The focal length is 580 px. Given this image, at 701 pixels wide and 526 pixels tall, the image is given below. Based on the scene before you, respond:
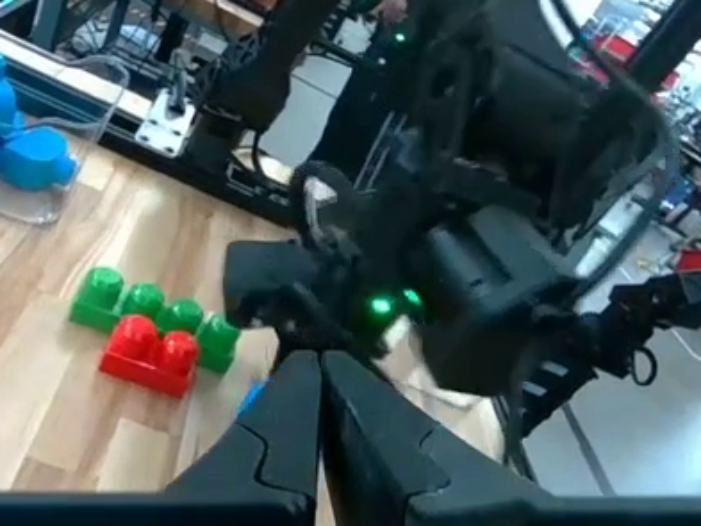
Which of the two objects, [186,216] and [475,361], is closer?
[475,361]

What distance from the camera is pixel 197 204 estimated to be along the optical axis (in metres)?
0.628

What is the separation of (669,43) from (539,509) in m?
0.688

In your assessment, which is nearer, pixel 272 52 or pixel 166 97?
pixel 272 52

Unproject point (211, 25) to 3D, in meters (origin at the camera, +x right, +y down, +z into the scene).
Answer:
(-0.371, -0.631, 1.513)

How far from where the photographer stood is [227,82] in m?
0.605

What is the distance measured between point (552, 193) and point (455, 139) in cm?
5.9

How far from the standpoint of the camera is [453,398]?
59.1 cm

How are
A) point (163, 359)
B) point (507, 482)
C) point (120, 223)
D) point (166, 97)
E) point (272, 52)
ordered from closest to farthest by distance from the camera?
point (507, 482) < point (163, 359) < point (120, 223) < point (272, 52) < point (166, 97)

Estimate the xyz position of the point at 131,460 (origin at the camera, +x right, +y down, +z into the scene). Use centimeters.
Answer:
(-13.6, 12.3, 34.0)

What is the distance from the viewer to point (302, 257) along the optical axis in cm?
34.1

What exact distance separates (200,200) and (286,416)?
0.588m

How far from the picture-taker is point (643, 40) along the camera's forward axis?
0.633 meters

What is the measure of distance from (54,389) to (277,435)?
33.7 cm

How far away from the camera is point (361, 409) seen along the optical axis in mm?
80

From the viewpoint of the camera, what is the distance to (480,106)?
0.291 metres

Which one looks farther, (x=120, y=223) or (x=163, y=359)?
(x=120, y=223)

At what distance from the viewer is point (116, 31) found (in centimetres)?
261.3

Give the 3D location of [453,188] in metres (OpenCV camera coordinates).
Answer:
(0.049, -0.036, 0.291)

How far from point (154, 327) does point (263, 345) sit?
126 millimetres

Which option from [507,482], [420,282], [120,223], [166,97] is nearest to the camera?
[507,482]

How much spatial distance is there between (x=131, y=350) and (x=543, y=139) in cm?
28.1

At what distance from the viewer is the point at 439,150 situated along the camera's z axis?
0.289 m
